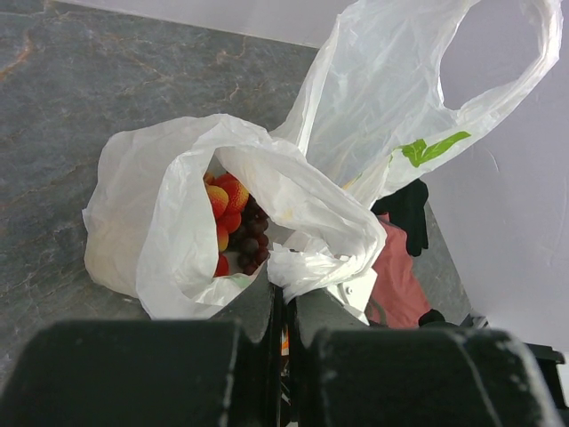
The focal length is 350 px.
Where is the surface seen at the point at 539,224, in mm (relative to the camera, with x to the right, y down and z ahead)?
(553, 21, 763)

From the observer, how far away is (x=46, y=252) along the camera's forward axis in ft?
1.116

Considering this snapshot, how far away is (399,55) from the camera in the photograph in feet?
0.863

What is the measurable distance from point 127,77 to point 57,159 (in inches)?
5.89

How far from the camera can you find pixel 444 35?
0.846 feet

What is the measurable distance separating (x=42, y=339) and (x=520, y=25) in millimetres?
948

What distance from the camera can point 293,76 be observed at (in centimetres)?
68.4

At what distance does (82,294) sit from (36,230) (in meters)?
0.076

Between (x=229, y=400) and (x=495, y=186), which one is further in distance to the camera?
(x=495, y=186)

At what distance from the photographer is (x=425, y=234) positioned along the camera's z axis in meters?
0.808

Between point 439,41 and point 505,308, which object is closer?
point 439,41

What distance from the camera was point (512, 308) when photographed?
83.7 cm

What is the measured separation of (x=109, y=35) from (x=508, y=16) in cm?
77.8

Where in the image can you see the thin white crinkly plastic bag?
[178,178]

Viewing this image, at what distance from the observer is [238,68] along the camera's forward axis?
59.0cm

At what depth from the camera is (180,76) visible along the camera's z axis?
50.6 cm

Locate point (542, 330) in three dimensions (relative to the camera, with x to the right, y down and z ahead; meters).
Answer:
(0.590, 0.269, 0.803)

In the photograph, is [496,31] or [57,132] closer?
[57,132]
